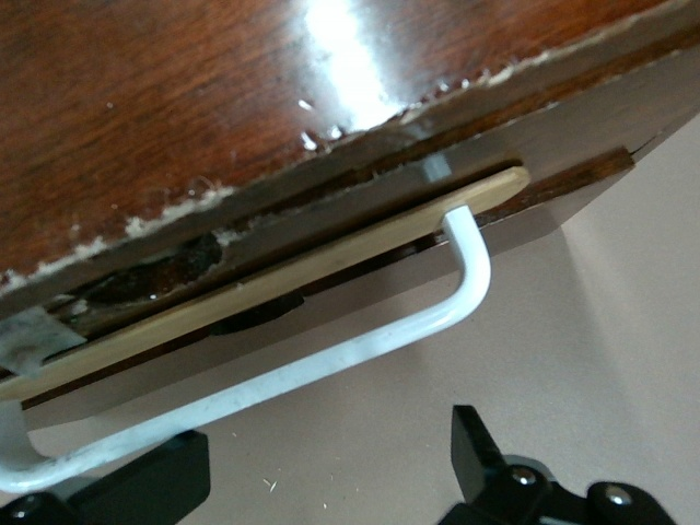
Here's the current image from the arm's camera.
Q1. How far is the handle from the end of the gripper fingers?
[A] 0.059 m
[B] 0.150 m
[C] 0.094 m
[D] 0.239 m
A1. C

